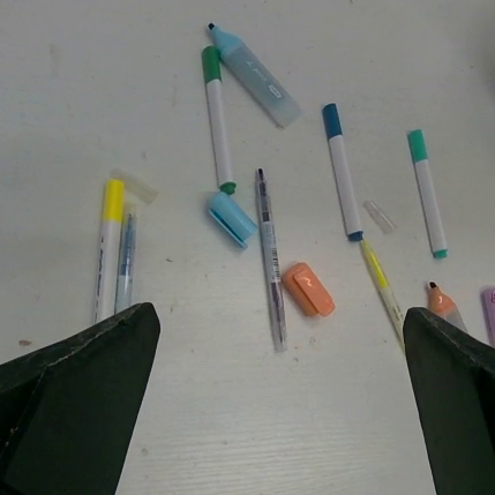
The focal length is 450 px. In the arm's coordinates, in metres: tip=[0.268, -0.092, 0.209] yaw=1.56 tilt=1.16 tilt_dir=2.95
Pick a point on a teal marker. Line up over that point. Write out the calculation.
Teal marker: at (209, 55)
Where the gripper would land: (184, 348)
Gap right in the picture ≈ 0.004 m
Gap up in the picture ≈ 0.231 m
Picture right, in the arm's axes = (cos(yaw), sin(yaw)) = (cos(1.56), sin(1.56)) = (0.011, 1.000)
Picture up, in the arm's axes = (-sin(yaw), cos(yaw)) = (-1.000, 0.011)
Move = gap right × picture right + gap up × picture up = 0.004 × (0.011, 1.000) + 0.231 × (-1.000, 0.011) = (-0.231, 0.007) m
New position = tip + move = (0.268, -0.092) + (-0.231, 0.007) = (0.037, -0.085) m
Length of the move = √((-0.231)² + 0.007²) = 0.231 m
Lined up before the move (within 0.02 m)? 0.231 ≥ 0.02, so no
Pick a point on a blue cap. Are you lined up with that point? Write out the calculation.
Blue cap: at (232, 219)
Where the gripper would land: (184, 348)
Gap right in the picture ≈ 0.026 m
Gap up in the picture ≈ 0.093 m
Picture right, in the arm's axes = (cos(yaw), sin(yaw)) = (cos(1.56), sin(1.56)) = (0.011, 1.000)
Picture up, in the arm's axes = (-sin(yaw), cos(yaw)) = (-1.000, 0.011)
Move = gap right × picture right + gap up × picture up = 0.026 × (0.011, 1.000) + 0.093 × (-1.000, 0.011) = (-0.093, 0.027) m
New position = tip + move = (0.268, -0.092) + (-0.093, 0.027) = (0.175, -0.065) m
Length of the move = √((-0.093)² + 0.027²) = 0.097 m
Lined up (within 0.02 m)? 0.097 ≥ 0.02, so no
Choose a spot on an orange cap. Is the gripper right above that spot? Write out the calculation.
Orange cap: at (301, 283)
Where the gripper would land: (184, 348)
Gap right in the picture ≈ 0.082 m
Gap up in the picture ≈ 0.050 m
Picture right, in the arm's axes = (cos(yaw), sin(yaw)) = (cos(1.56), sin(1.56)) = (0.011, 1.000)
Picture up, in the arm's axes = (-sin(yaw), cos(yaw)) = (-1.000, 0.011)
Move = gap right × picture right + gap up × picture up = 0.082 × (0.011, 1.000) + 0.050 × (-1.000, 0.011) = (-0.049, 0.083) m
New position = tip + move = (0.268, -0.092) + (-0.049, 0.083) = (0.219, -0.009) m
Length of the move = √((-0.049)² + 0.083²) = 0.096 m
Lined up (within 0.02 m)? 0.096 ≥ 0.02, so no
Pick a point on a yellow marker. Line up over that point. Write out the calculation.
Yellow marker: at (374, 267)
Where the gripper would land: (184, 348)
Gap right in the picture ≈ 0.153 m
Gap up in the picture ≈ 0.072 m
Picture right, in the arm's axes = (cos(yaw), sin(yaw)) = (cos(1.56), sin(1.56)) = (0.011, 1.000)
Picture up, in the arm's axes = (-sin(yaw), cos(yaw)) = (-1.000, 0.011)
Move = gap right × picture right + gap up × picture up = 0.153 × (0.011, 1.000) + 0.072 × (-1.000, 0.011) = (-0.070, 0.154) m
New position = tip + move = (0.268, -0.092) + (-0.070, 0.154) = (0.198, 0.062) m
Length of the move = √((-0.070)² + 0.154²) = 0.169 m
Lined up before the move (within 0.02 m)? 0.169 ≥ 0.02, so no
